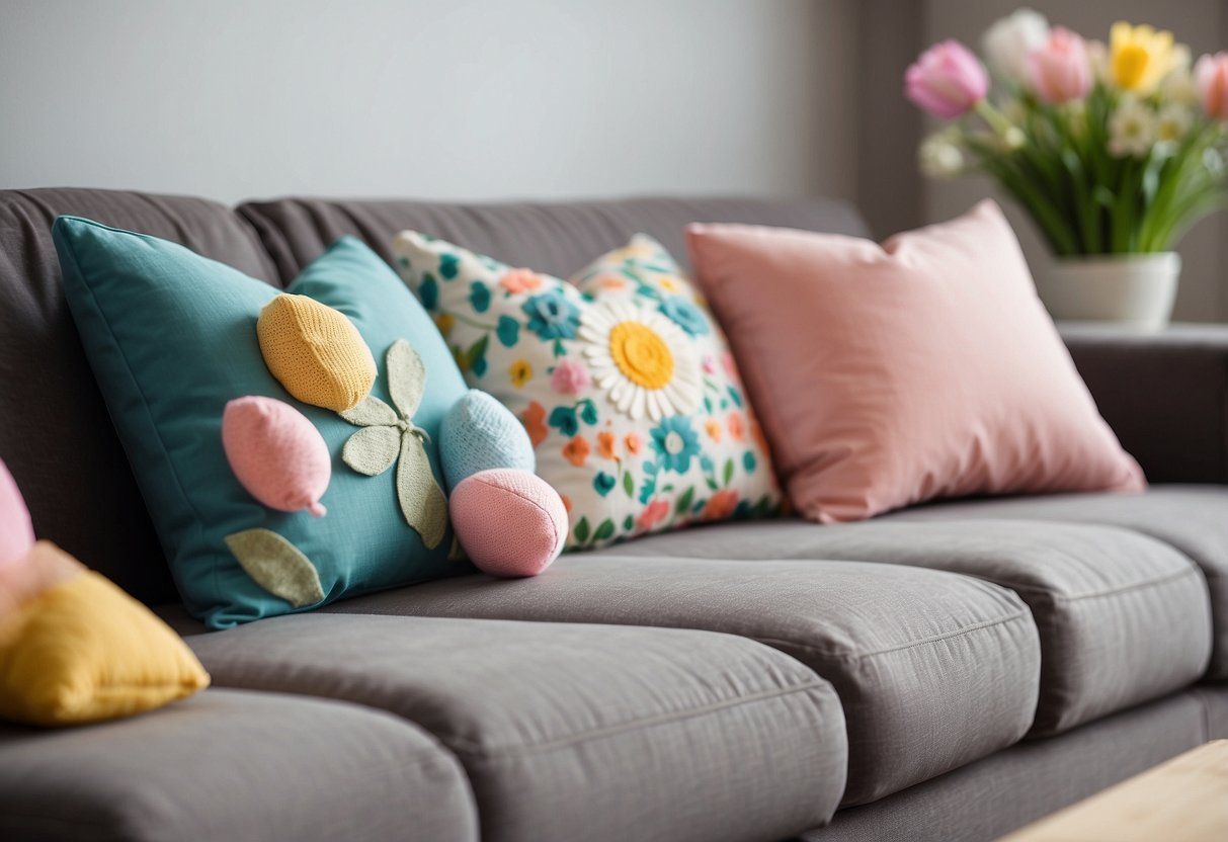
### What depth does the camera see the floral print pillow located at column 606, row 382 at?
The camera is separated from the floral print pillow located at column 606, row 382 by 251.7 centimeters.

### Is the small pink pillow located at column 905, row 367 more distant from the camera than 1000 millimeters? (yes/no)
Yes

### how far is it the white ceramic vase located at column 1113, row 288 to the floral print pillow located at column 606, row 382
The floral print pillow located at column 606, row 382 lies at a distance from the white ceramic vase located at column 1113, row 288 of about 118.8 centimeters.

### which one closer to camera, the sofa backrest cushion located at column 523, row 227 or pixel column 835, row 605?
When the sofa backrest cushion located at column 523, row 227 and pixel column 835, row 605 are compared by distance to the camera, the closer is pixel column 835, row 605.

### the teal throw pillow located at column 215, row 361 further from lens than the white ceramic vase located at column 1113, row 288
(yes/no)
No

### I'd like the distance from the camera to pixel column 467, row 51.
The distance between the lens and pixel column 467, row 51 is 314.6 centimeters.

